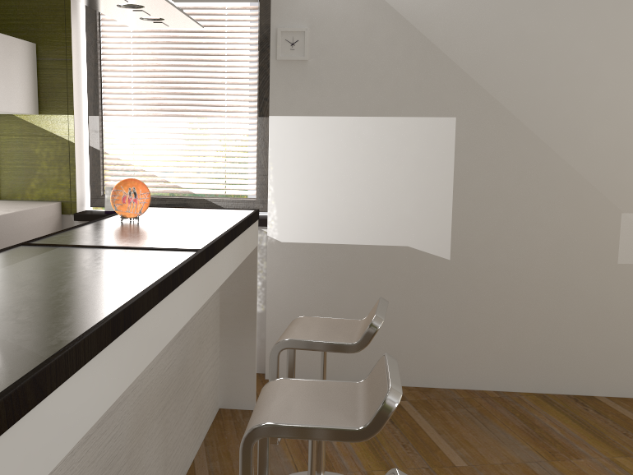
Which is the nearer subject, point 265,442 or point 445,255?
point 265,442

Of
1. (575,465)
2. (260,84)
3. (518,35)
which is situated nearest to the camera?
(575,465)

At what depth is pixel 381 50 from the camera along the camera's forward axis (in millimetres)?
4291

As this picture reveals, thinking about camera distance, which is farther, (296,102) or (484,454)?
(296,102)

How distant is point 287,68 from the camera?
433cm

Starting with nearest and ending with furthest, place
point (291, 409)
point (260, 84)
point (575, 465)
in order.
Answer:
point (291, 409), point (575, 465), point (260, 84)

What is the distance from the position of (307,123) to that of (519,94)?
1.23 metres

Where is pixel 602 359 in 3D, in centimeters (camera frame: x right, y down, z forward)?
(172, 74, 447)

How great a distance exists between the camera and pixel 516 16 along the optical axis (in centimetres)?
423

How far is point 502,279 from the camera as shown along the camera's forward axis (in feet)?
14.5

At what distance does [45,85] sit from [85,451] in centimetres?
318

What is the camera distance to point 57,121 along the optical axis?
4554mm

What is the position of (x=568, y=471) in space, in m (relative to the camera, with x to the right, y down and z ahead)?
(1.18, 1.10, 3.44)

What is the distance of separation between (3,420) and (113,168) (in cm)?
391

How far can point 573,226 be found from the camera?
172 inches

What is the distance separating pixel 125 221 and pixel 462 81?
7.06ft

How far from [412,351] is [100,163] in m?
2.34

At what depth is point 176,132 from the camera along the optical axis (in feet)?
15.5

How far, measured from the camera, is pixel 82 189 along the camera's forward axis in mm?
4720

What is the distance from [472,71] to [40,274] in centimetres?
302

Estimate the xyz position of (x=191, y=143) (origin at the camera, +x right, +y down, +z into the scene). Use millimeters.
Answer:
(-809, -611, 4724)

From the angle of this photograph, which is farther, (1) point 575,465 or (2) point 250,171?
(2) point 250,171

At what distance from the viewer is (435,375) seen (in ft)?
14.9
